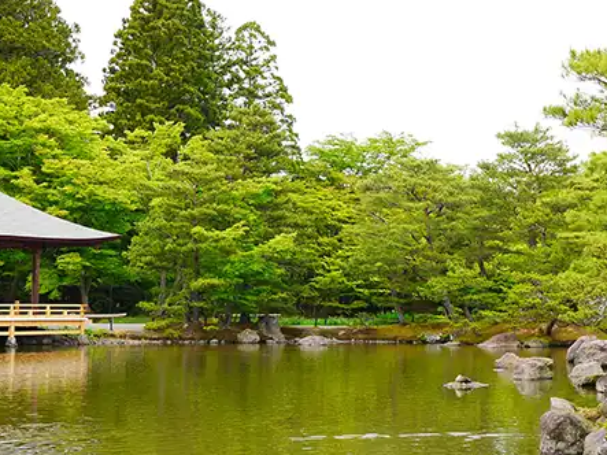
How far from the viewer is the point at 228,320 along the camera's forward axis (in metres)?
35.8

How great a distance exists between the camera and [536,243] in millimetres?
35534

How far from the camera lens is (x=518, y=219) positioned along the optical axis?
3459 cm

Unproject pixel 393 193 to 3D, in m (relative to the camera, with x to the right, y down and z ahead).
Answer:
(3.36, -1.24, 38.82)

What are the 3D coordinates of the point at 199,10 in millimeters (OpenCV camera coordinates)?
(-5050, -10559, 51689)

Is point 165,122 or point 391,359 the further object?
point 165,122

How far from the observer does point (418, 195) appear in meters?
37.9

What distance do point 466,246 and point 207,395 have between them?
20135 mm

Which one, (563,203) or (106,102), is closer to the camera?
(563,203)

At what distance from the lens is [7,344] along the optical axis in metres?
30.9

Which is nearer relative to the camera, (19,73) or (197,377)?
(197,377)

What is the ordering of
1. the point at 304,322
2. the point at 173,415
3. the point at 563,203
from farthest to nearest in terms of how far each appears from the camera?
the point at 304,322 → the point at 563,203 → the point at 173,415

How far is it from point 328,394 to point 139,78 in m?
31.6

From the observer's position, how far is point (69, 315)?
32.0 metres

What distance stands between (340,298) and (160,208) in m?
10.6

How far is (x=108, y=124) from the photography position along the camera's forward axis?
4614 centimetres

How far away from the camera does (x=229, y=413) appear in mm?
16079

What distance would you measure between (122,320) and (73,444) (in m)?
26.7

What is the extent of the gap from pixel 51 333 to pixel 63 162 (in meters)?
8.64

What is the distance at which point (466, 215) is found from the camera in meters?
36.5

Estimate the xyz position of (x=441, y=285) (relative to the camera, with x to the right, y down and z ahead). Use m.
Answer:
(4.73, 1.99, 35.59)

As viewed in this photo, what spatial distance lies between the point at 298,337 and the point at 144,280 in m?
8.13

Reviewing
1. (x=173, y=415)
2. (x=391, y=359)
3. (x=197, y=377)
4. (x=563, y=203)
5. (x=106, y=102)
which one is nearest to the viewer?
(x=173, y=415)
